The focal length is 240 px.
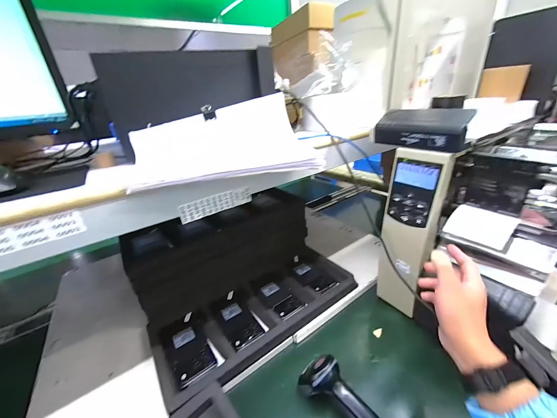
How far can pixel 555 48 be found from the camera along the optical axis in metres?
0.55

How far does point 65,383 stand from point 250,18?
8.754 ft

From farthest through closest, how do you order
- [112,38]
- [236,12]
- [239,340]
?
[236,12] > [112,38] > [239,340]

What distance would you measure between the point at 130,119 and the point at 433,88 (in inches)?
34.54

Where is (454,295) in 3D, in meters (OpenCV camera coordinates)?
(0.240, 0.119, 0.326)

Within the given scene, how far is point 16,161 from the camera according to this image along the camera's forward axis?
57.8 centimetres

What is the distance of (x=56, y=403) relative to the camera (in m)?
0.48

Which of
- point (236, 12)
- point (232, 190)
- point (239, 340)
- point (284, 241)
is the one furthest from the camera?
point (236, 12)

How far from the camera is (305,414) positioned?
1.360 ft

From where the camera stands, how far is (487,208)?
429 millimetres

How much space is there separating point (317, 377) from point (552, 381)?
290 millimetres

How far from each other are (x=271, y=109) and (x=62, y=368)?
2.295 feet

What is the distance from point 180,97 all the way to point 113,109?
13.9 cm

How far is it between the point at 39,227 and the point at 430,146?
22.75 inches

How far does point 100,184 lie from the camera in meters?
0.36

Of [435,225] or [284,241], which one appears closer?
[435,225]

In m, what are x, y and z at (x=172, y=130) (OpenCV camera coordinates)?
(-0.192, -0.142, 0.430)

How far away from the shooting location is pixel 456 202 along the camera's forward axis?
0.46 m

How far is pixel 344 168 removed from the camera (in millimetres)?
1462

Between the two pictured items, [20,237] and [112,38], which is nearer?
[20,237]

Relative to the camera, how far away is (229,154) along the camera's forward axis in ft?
1.56

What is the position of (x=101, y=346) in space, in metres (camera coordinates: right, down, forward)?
(-0.412, 0.319, 0.554)

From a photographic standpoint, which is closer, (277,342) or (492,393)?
(492,393)
